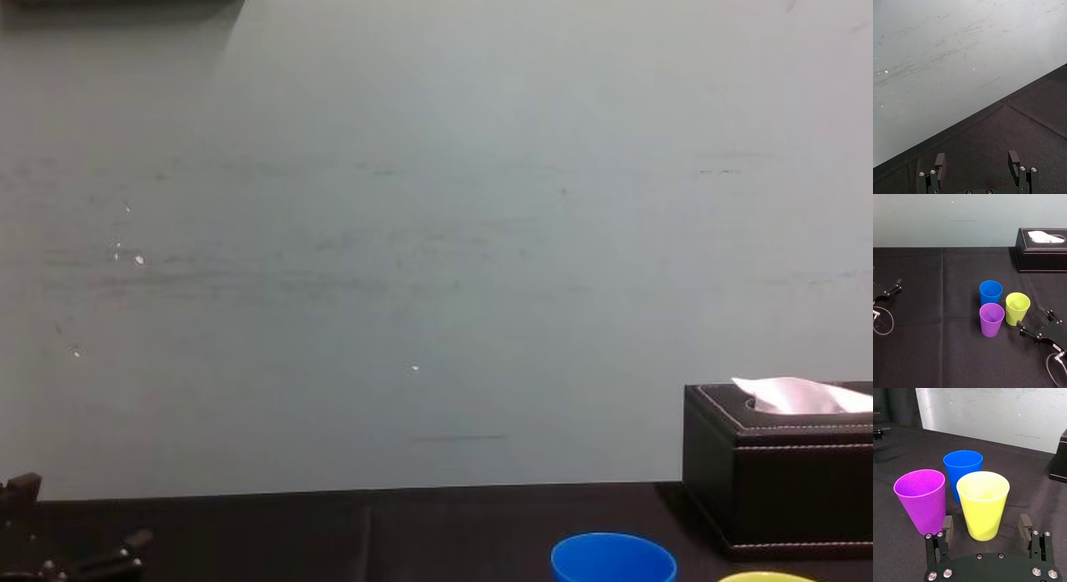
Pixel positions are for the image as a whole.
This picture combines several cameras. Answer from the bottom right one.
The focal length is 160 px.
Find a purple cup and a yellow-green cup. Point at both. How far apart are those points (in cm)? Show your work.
Purple cup: at (922, 501), depth ≈ 18.2 cm
Yellow-green cup: at (982, 505), depth ≈ 16.7 cm
Gap in the image plane ≈ 6.8 cm
Depth gap = 18.2 - 16.7 = 1.5 cm
Straight-line distance = √(gap in the image plane² + depth gap²) = √(6.8² + 1.5²) = 7.0 cm
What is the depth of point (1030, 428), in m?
0.708
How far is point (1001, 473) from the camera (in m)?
0.376
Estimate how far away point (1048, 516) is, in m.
0.260
